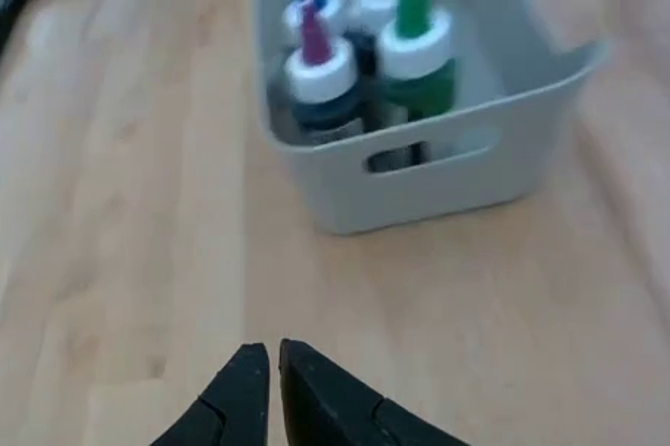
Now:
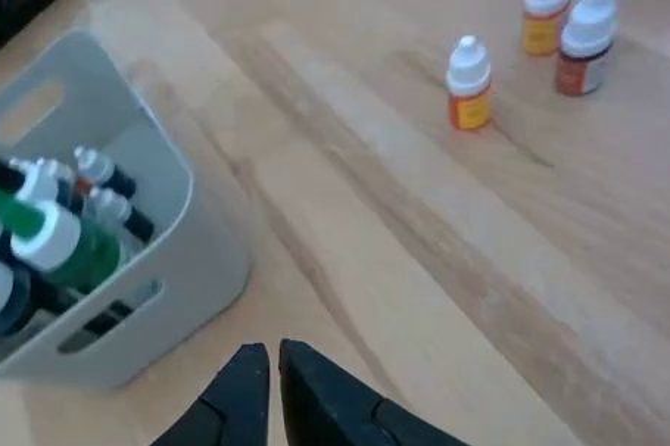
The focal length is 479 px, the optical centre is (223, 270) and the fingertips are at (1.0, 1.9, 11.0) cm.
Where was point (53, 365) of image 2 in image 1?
[345, 174]
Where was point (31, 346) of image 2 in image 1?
[338, 146]
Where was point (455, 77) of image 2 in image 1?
out of view
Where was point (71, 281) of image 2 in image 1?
[409, 100]
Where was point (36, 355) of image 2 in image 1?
[340, 156]
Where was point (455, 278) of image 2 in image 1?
out of view
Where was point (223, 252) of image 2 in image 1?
[552, 141]
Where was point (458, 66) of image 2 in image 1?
out of view
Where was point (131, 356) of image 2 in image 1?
[394, 206]
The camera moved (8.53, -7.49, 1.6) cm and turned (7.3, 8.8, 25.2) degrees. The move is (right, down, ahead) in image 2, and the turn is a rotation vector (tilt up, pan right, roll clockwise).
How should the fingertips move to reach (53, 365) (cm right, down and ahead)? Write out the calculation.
Match in image 1: (345, 174)
Lens distortion: small
Corrected for the turn = (345, 174) rotated by (-7.3, -8.8, -25.2) degrees = (233, 211)
Shift in x = 233 - 53 = 180 px
Pixels from centre = 233 - 223 = 10 px
Depth = (focal length · move right - pixels from centre · move ahead) / shift = (479 · 8.53 - 10 · 1.6) / 180 = (4085.87 - 16) / 180 = 4069.87 / 180 = 22.6 cm
Right of the camera = (x - centre x) · depth / focal length = (53 - 223) · 22.6 / 479 = -8.0 cm
Down from the camera = (y - centre y) · depth / focal length = (365 - 270) · 22.6 / 479 = 4.5 cm
Offset = (right, down, depth) - fingertips = (-8.0, 4.5, 22.6) - (1.0, 1.9, 11.0) = (-9.0, 2.6, 11.6) cm
Between the fingers? no
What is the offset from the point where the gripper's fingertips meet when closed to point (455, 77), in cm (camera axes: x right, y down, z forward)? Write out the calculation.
Match in image 1: out of view, so can't triangulate
Depth ≈ 21.9 cm
Right of the camera ≈ 10.7 cm
Down from the camera ≈ -9.0 cm
Offset = (right, down, depth) - fingertips = (10.7, -9.0, 21.9) - (1.0, 1.9, 11.0) = (9.7, -10.9, 10.9) cm
Between the fingers? no
